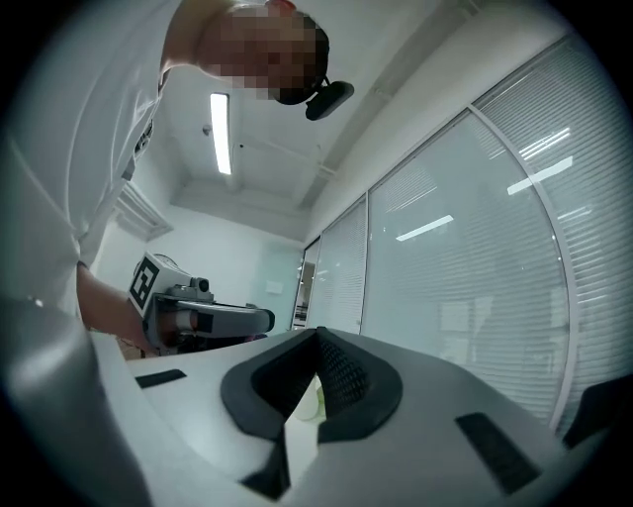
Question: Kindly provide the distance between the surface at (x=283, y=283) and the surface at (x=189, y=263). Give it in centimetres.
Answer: 182.0 cm.

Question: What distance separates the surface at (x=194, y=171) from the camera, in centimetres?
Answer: 230.3 cm.

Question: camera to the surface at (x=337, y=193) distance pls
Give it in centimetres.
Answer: 198.1 cm.

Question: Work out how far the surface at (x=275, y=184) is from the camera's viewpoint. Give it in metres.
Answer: 2.745 m.

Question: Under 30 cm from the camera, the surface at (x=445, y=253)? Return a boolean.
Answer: False

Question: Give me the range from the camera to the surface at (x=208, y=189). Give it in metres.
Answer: 2.646 m.

